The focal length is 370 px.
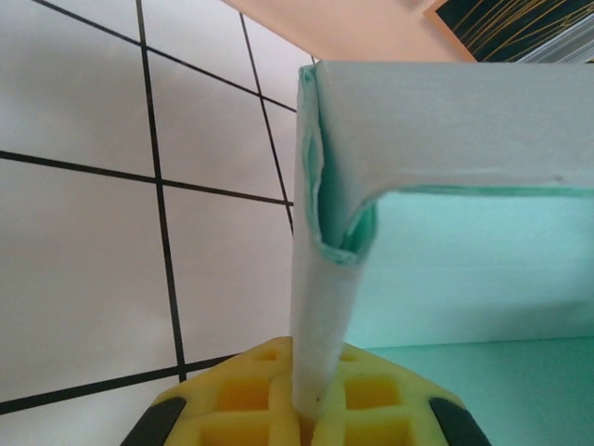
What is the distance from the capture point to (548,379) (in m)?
0.156

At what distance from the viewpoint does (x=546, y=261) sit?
5.52 inches

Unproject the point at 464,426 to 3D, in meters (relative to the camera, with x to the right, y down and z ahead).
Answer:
(0.026, 0.031, 0.057)

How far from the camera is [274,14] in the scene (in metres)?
0.378

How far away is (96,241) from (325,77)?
0.134m

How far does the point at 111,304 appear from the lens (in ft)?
0.530

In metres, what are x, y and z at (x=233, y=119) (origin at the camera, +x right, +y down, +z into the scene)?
(-0.046, -0.078, 0.271)

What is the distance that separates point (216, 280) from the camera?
0.205 meters

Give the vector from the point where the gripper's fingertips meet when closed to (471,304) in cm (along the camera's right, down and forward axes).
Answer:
(7.0, -0.2, 5.5)

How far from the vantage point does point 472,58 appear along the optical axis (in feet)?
1.743

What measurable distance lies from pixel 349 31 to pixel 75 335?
421mm

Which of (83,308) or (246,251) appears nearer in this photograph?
(83,308)

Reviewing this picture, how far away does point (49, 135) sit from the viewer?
0.172 meters

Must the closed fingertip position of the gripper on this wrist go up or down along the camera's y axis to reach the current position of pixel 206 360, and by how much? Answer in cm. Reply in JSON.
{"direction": "down", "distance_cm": 3.3}

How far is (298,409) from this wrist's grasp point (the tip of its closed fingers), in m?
0.033

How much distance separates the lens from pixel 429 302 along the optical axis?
14.4 cm

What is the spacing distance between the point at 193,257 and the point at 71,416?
8.9 cm

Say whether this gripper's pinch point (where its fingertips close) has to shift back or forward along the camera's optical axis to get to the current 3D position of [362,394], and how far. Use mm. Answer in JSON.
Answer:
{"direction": "back", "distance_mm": 22}

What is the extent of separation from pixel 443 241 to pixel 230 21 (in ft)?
0.947

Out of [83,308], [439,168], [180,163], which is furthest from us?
[180,163]

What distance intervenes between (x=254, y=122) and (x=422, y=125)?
0.769 ft

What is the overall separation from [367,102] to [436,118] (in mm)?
14

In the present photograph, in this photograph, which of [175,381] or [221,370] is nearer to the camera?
[221,370]

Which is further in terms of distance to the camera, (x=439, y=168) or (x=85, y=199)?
(x=85, y=199)

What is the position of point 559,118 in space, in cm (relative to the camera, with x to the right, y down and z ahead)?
(5.4, -2.2, 7.5)

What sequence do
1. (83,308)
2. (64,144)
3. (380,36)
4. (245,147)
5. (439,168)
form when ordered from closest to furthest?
1. (439,168)
2. (83,308)
3. (64,144)
4. (245,147)
5. (380,36)

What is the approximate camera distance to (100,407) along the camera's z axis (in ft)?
0.471
